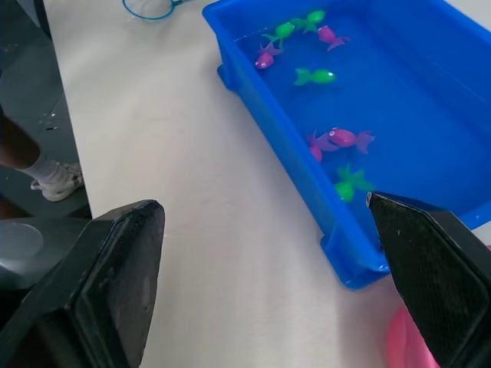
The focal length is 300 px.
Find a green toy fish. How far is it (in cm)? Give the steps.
Location: (308, 24)
Edge pixels: (297, 28), (323, 19)
Apparent size = sqrt((323 - 297)^2 + (28 - 19)^2) = 28 px
True size: about 2.9 cm
Depth = focal length * true size / apparent size = 300 * 2.9 / 28 = 31.1 cm
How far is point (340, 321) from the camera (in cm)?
22.4
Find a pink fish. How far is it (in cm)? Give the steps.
Location: (326, 34)
Edge pixels: (325, 26), (339, 45)
Apparent size = sqrt((339 - 325)^2 + (45 - 26)^2) = 24 px
True size: about 2.5 cm
Depth = focal length * true size / apparent size = 300 * 2.5 / 24 = 31.2 cm
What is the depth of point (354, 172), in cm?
26.5
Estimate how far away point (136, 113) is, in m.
0.345
